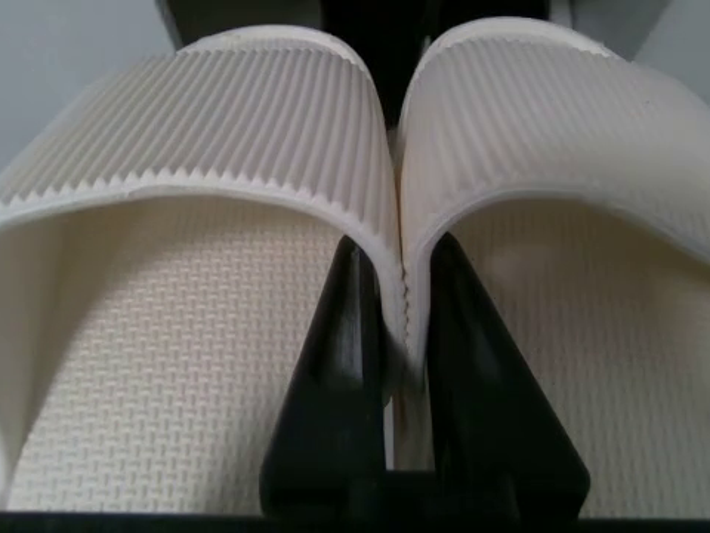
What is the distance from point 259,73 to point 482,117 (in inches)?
2.46

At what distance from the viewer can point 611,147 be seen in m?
0.10

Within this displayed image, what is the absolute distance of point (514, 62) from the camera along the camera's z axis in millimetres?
137

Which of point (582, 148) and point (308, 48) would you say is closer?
point (582, 148)

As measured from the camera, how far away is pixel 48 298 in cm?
13.1

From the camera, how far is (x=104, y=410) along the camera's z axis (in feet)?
0.40

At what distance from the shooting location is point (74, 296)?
0.14m

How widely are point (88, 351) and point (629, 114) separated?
0.15 m

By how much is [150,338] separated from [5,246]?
40 mm

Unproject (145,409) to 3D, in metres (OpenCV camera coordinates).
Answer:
(-0.052, 0.035, 0.119)

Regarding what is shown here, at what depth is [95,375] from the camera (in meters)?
0.13

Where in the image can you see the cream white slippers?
(247,193)

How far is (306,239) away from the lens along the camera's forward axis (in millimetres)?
131

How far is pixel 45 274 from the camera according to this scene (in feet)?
0.42

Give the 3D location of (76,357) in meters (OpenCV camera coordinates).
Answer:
(-0.076, 0.025, 0.131)

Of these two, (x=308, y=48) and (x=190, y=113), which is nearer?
(x=190, y=113)

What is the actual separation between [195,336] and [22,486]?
5.0 centimetres
